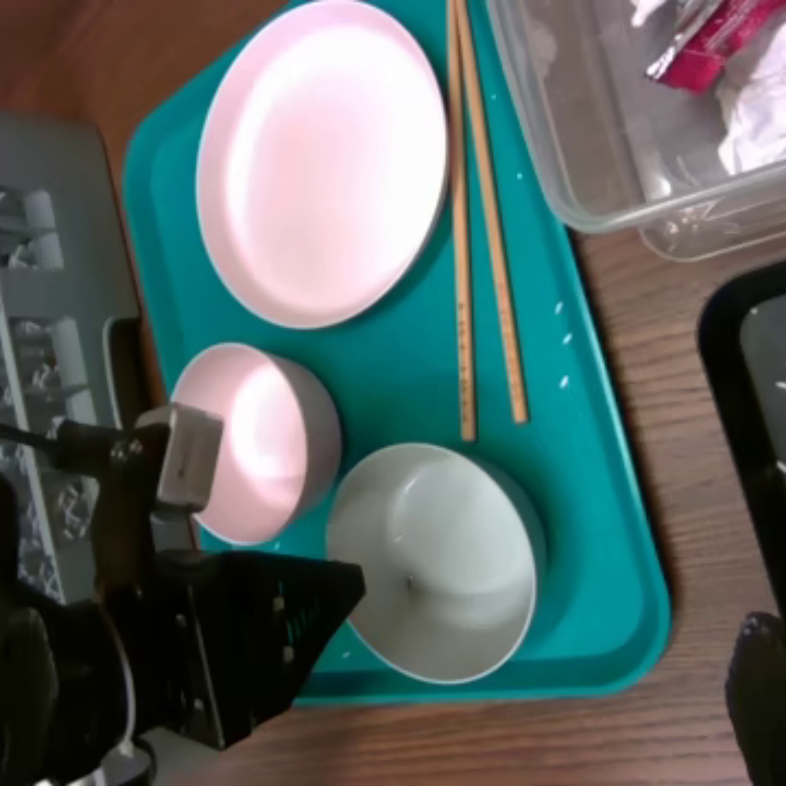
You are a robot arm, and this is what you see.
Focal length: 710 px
depth at the teal tray @ x=380, y=359	0.413 m
object width the bowl @ x=433, y=522	0.111 m
distance from the teal tray @ x=380, y=359 to the bowl @ x=433, y=522	0.098 m
lens-to-bowl @ x=433, y=522 distance	0.397 m
